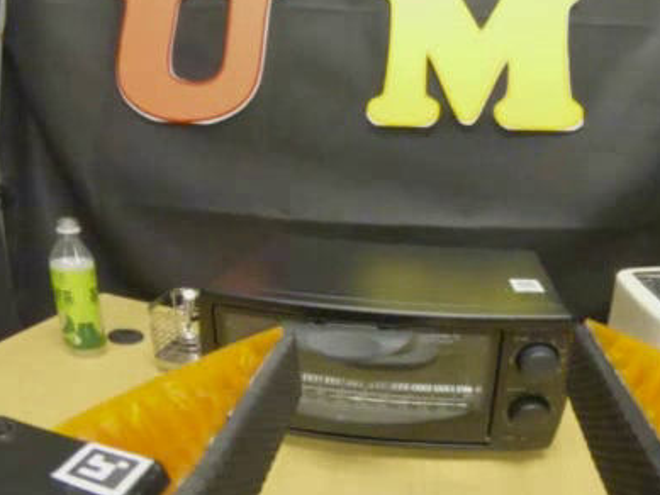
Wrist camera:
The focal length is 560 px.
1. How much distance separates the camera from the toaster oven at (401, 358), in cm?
Approximately 46.2 centimeters.
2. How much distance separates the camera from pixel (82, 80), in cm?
Approximately 88.0 centimeters.
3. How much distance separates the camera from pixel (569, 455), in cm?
Approximately 48.4 centimeters.
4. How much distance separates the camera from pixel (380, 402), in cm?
Approximately 49.1 centimeters.
